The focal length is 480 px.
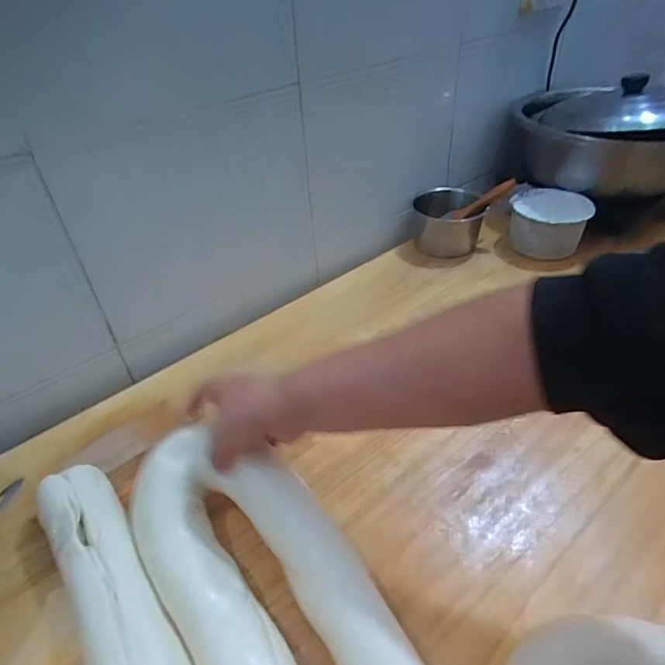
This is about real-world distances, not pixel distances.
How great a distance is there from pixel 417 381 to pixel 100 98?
0.531m

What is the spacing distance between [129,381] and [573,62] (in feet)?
3.535

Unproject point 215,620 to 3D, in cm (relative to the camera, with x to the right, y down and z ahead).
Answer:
(-8.7, 21.3, 35.2)

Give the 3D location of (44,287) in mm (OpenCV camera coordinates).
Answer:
(-322, -51, 531)

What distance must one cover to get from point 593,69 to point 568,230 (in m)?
0.593

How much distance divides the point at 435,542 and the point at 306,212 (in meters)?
0.573

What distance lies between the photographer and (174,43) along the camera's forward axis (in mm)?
491

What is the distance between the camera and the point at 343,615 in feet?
1.144

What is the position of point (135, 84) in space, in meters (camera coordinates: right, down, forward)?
(-0.231, -0.292, 0.558)

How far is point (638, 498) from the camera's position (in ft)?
1.518

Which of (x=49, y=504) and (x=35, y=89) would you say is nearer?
(x=49, y=504)

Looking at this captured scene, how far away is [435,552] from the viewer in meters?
0.434

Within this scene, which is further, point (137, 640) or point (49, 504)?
point (49, 504)

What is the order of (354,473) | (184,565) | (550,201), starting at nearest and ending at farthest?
1. (184,565)
2. (354,473)
3. (550,201)

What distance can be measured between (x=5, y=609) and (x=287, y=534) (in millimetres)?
256

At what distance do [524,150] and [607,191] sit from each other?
244mm

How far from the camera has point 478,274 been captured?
2.521ft

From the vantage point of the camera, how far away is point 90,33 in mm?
508

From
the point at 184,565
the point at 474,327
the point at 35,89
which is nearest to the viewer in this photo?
the point at 474,327

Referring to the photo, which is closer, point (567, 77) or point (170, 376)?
point (170, 376)

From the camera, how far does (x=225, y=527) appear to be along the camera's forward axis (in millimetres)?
462

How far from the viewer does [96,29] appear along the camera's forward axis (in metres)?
0.504

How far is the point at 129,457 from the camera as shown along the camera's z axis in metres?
0.525
